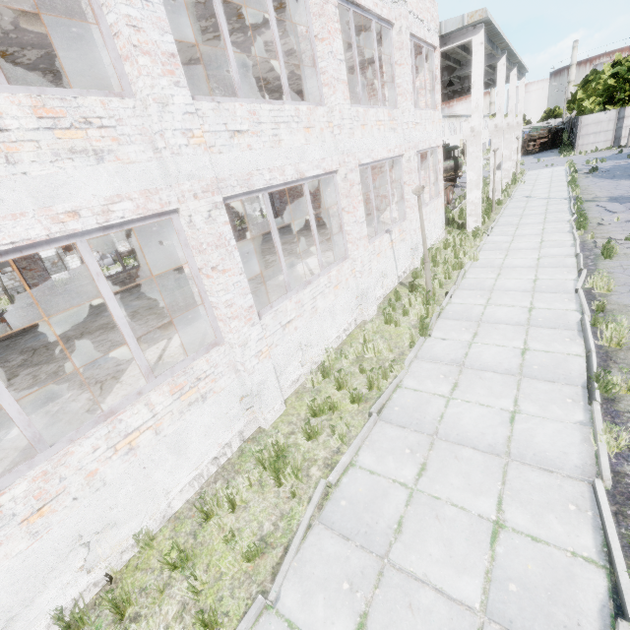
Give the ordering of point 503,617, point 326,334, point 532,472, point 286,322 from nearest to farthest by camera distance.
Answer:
point 503,617 → point 532,472 → point 286,322 → point 326,334

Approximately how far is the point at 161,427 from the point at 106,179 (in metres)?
3.29

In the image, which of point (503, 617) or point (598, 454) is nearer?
point (503, 617)

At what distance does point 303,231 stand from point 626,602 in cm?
1721

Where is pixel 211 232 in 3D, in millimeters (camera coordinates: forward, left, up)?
(4625, 1525, 1207)

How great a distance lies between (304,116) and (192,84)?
8054mm

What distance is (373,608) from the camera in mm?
3281

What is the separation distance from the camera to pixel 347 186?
7676mm

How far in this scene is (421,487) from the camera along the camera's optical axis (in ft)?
14.3

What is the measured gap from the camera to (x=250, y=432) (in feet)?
19.4

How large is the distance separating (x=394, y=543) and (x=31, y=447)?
5544 millimetres

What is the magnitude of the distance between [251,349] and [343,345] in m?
3.28

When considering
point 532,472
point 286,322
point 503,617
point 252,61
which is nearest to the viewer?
point 503,617

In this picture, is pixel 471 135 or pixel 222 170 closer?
pixel 222 170

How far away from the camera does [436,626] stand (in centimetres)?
307

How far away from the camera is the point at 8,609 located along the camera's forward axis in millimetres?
3273

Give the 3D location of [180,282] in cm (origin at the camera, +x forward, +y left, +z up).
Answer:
(1295, 552, 136)

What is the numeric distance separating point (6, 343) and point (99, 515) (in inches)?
383

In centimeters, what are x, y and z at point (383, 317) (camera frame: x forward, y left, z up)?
(860, -187, -7)

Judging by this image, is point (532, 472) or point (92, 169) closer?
point (92, 169)

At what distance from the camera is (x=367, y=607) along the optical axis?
330 centimetres

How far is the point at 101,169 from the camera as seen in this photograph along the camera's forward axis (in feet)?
11.9

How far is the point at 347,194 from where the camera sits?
7766mm
